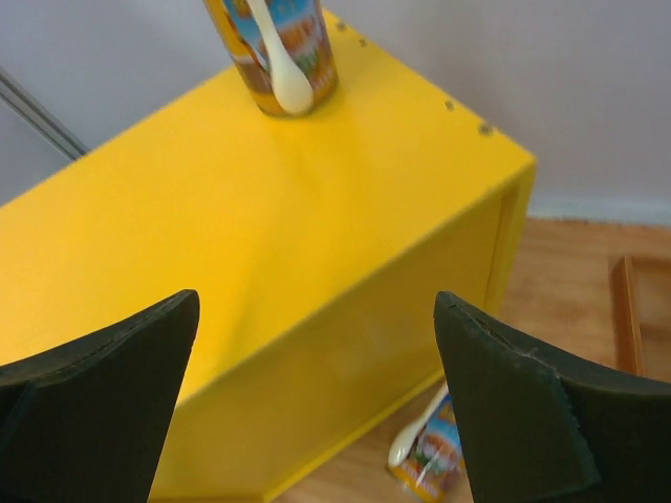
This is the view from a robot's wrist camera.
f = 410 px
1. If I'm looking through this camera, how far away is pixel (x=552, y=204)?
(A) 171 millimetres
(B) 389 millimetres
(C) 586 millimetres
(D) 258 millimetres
C
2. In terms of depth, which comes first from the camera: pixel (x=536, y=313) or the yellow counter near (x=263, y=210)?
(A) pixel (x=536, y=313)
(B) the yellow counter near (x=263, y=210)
B
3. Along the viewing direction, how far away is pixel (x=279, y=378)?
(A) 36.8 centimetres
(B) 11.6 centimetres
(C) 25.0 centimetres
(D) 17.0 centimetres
C
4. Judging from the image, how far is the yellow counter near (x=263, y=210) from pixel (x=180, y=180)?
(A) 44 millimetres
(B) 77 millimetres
B
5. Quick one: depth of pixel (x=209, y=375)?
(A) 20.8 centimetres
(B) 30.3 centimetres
A
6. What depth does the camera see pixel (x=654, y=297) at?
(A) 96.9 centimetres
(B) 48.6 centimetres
B
